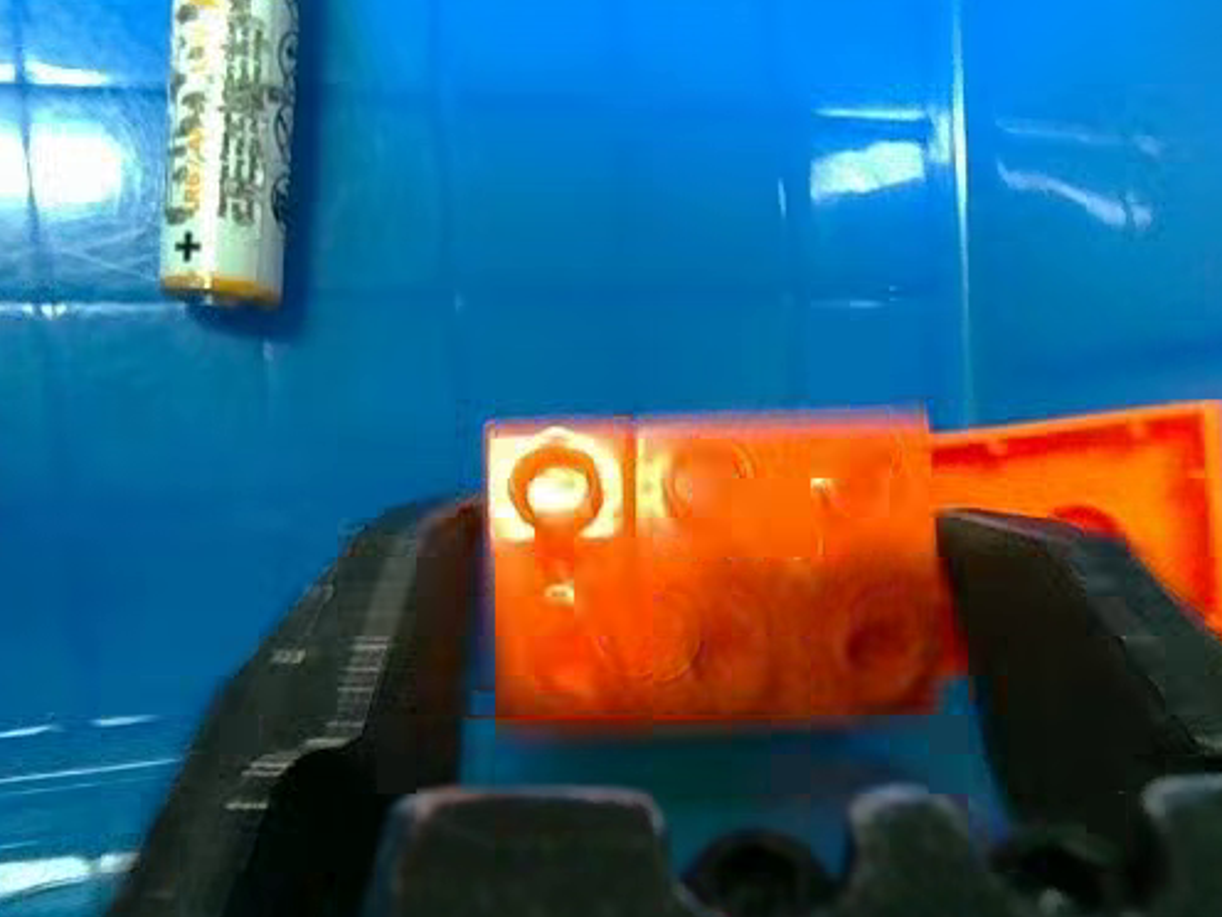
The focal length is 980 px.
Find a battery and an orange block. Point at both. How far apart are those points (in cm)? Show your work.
Battery: at (232, 112), depth ~ 11.9 cm
Orange block: at (718, 573), depth ~ 10.1 cm
Difference in the image plane ~ 8.1 cm
Depth difference = 11.9 - 10.1 = 1.8 cm
Total distance = sqrt(difference in the image plane**2 + depth difference**2) = sqrt(8.1**2 + 1.8**2) = 8.3 cm
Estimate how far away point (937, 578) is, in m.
0.104
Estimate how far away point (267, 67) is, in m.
0.122
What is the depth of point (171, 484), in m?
0.123
